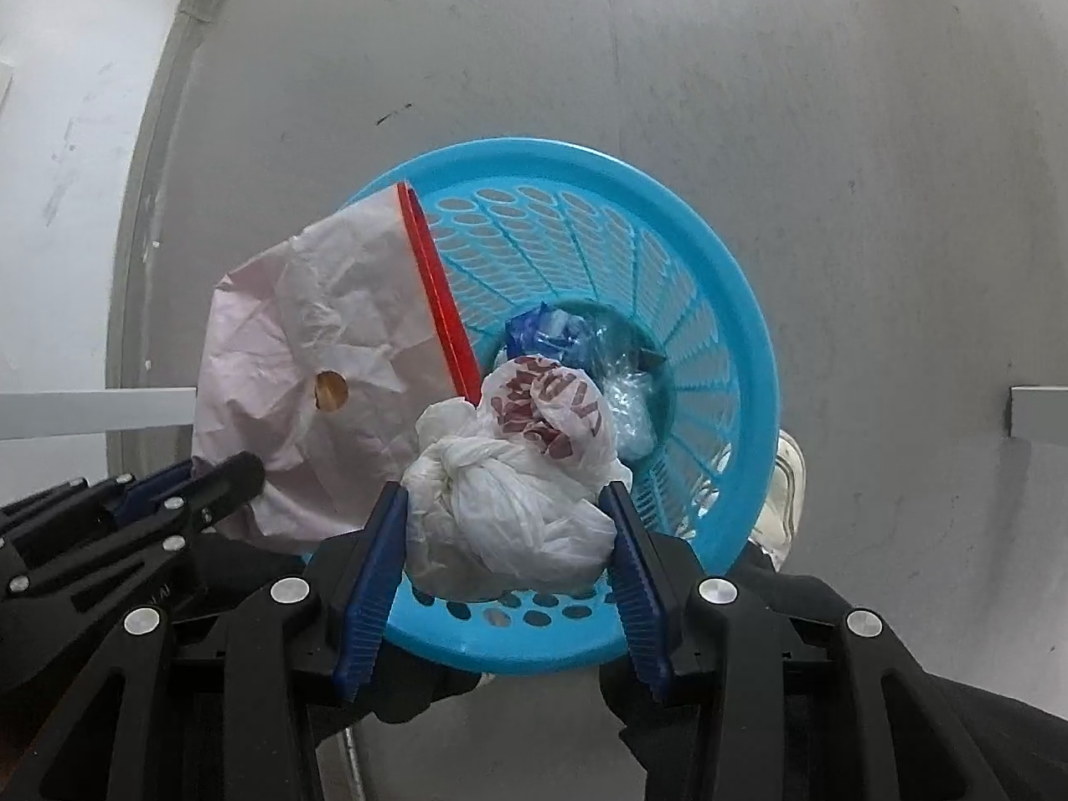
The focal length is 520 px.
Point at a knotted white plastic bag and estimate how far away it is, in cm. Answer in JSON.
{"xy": [507, 510], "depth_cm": 10.6}
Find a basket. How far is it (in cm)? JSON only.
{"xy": [724, 308], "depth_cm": 21.1}
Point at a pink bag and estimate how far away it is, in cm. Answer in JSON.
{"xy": [306, 342], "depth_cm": 18.1}
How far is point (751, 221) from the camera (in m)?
0.42
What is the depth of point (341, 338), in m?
0.18
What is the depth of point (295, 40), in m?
0.61
